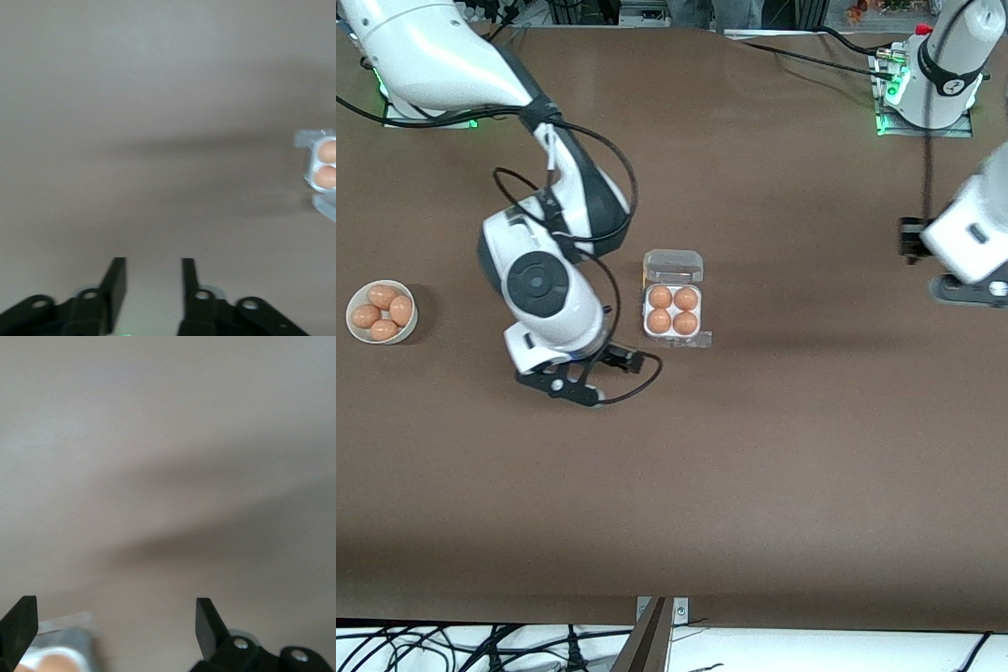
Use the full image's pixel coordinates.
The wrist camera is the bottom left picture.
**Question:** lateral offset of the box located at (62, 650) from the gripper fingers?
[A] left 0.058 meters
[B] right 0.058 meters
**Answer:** A

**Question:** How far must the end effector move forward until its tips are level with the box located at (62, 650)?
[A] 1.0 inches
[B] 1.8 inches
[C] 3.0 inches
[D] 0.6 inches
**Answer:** C

